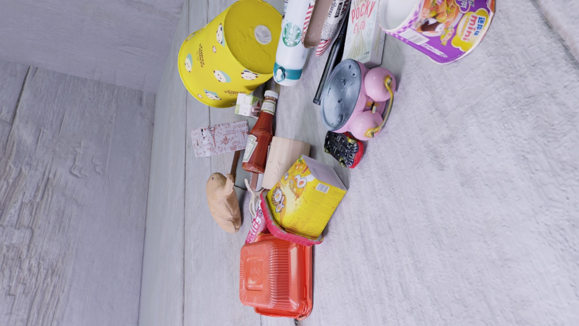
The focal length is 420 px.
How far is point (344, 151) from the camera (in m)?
0.685
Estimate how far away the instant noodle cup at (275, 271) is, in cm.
80.2
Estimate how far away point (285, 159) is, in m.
0.807
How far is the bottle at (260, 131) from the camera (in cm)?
101.8
